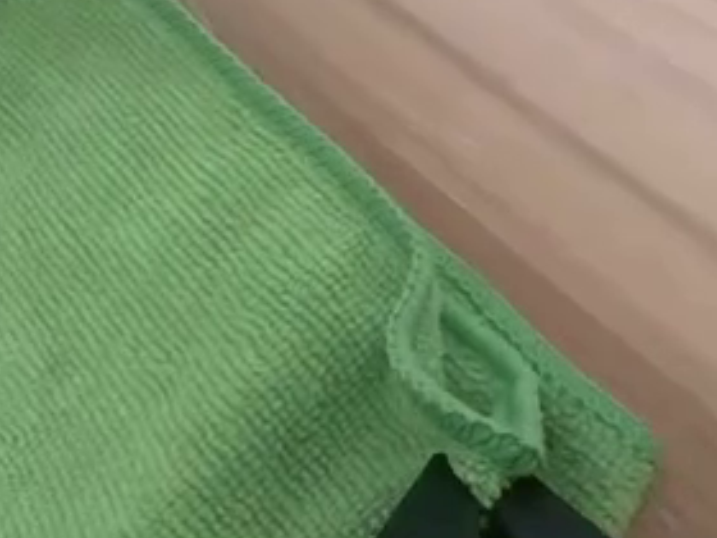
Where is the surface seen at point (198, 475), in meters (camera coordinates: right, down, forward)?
(-0.026, 0.034, 0.136)

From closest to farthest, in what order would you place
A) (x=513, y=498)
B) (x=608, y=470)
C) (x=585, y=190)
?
(x=513, y=498)
(x=608, y=470)
(x=585, y=190)

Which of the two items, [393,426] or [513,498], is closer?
[513,498]

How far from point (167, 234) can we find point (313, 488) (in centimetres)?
5.6

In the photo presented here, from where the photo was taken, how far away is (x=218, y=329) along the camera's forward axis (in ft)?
0.48

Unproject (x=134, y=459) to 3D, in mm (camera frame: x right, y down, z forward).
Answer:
(-38, 33, 142)

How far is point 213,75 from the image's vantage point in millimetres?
170

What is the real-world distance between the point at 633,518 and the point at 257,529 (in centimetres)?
5.9

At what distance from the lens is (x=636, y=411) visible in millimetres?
128

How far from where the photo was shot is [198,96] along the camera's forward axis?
0.553 feet

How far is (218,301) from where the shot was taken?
147 millimetres

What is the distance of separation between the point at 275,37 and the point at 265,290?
2.61 inches

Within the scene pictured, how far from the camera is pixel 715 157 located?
0.14 meters

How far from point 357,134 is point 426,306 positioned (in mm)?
47

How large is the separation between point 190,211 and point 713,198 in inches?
3.69

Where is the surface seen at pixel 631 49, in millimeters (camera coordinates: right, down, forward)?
(52, -41, 158)

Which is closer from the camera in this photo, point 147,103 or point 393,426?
point 393,426

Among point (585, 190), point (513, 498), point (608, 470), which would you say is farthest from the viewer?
point (585, 190)

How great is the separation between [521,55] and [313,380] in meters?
0.08

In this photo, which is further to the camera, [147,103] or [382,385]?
[147,103]

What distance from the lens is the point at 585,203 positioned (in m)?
0.15

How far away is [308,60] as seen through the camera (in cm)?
17.9

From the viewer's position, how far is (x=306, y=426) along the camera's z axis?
0.14 meters
